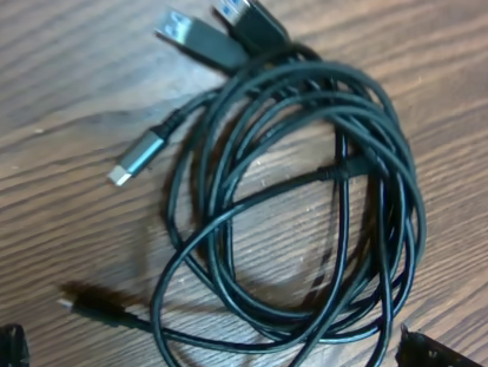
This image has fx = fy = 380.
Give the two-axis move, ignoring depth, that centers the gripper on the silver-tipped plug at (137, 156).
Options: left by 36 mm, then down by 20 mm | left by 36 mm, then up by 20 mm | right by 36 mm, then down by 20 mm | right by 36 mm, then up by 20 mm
left by 36 mm, then up by 20 mm
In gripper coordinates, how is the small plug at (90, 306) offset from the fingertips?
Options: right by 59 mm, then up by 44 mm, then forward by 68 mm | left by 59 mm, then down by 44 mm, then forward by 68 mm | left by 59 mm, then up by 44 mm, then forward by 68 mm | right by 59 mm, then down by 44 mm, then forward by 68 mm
left by 59 mm, then down by 44 mm, then forward by 68 mm
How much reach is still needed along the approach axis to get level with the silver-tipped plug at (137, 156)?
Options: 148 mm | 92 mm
92 mm
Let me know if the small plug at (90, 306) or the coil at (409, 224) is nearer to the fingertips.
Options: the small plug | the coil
the small plug
